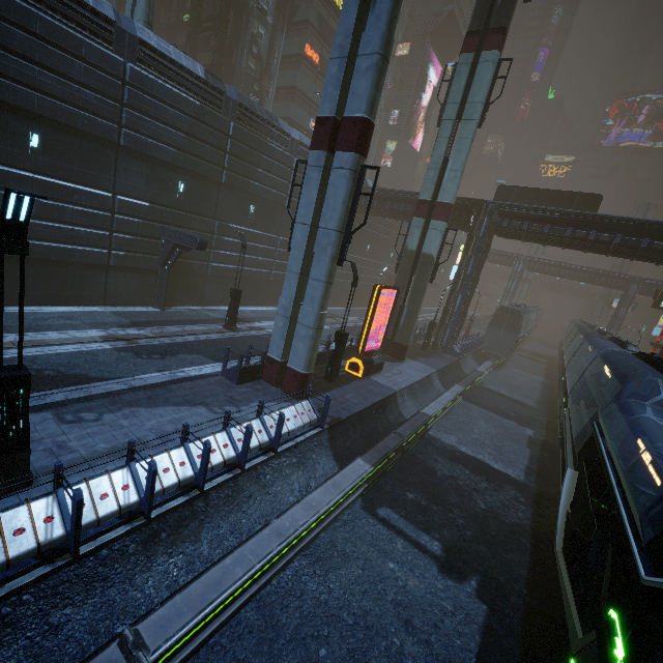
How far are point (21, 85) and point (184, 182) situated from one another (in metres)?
7.32

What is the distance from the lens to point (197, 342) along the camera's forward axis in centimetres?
1648

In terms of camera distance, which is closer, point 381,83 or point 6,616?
point 6,616

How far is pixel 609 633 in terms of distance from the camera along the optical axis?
3.94 m

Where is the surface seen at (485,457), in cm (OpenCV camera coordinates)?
(680, 556, 1465)

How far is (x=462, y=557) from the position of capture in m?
8.98

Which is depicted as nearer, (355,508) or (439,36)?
(355,508)

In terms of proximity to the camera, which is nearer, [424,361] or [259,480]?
[259,480]

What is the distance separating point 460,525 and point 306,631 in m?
5.83

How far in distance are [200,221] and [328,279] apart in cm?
1309

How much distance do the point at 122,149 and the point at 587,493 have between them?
22.6m

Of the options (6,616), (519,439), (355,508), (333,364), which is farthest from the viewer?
(519,439)

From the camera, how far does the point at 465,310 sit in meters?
28.9

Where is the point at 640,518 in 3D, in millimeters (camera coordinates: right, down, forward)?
(4285, 2591, 4594)

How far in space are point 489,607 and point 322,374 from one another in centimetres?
1054

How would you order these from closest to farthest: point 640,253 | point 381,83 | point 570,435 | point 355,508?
point 355,508, point 381,83, point 570,435, point 640,253

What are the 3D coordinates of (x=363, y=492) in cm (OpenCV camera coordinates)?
(99, 507, 1044)

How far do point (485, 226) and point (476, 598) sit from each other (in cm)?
2397

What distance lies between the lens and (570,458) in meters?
9.74

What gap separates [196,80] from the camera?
60.7 feet

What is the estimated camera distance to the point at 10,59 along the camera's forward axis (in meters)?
12.7

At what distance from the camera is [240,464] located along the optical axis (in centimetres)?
851

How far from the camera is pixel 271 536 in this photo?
7340 mm
